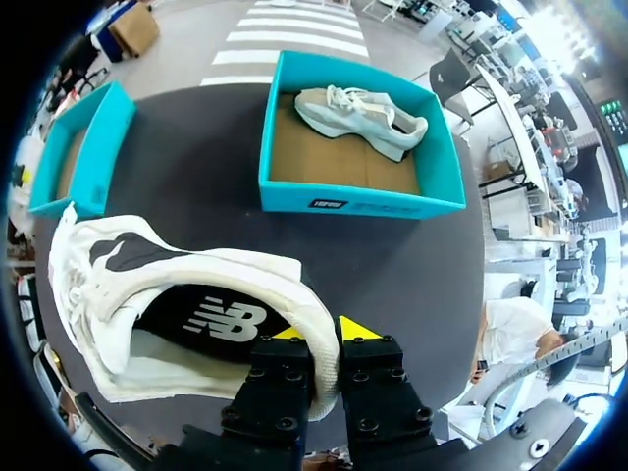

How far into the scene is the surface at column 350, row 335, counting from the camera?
About 9.3 centimeters.
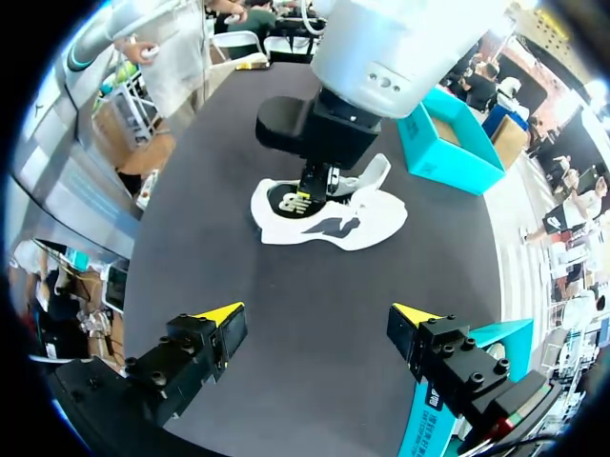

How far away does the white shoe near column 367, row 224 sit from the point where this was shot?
It's about 34.6 centimeters away.
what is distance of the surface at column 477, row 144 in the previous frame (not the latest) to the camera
Roughly 181.6 centimeters from the viewpoint.
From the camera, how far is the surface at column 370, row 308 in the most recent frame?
Close to 34.5 centimeters.
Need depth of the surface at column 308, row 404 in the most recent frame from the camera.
26.7 centimeters.
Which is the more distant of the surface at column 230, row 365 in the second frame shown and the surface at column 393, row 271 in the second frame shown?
The surface at column 393, row 271 in the second frame shown is further.
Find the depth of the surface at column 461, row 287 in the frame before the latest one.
Its depth is about 50.3 centimeters.
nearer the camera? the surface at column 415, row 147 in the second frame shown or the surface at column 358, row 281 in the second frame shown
That's the surface at column 358, row 281 in the second frame shown.
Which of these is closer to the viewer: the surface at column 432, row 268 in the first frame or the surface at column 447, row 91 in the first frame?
The surface at column 432, row 268 in the first frame is in front.
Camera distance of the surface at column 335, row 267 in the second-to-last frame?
Approximately 40.0 centimeters.
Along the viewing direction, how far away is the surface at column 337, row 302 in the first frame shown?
That's 39.6 centimeters.
